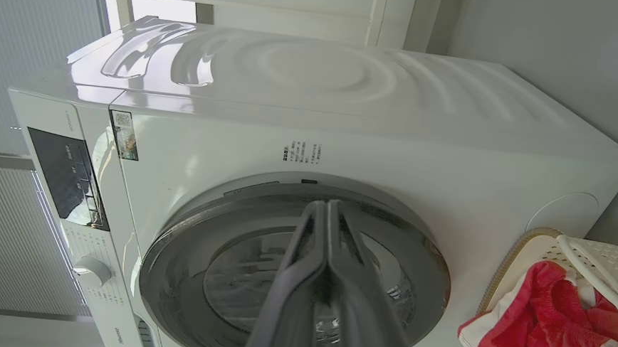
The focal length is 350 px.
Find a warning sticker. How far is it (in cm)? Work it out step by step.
Pixel: (302, 151)
Endpoints: (283, 150), (321, 154)
Size in pixels = √((321 − 283)² + (154 − 150)²) = 38 px
Real size ≈ 4.6 cm
Distance = focal length × real size / size in pixels = 350 × 4.6 / 38 = 42.4 cm
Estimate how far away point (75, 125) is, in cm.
42.2
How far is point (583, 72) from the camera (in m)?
0.580
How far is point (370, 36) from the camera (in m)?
1.170
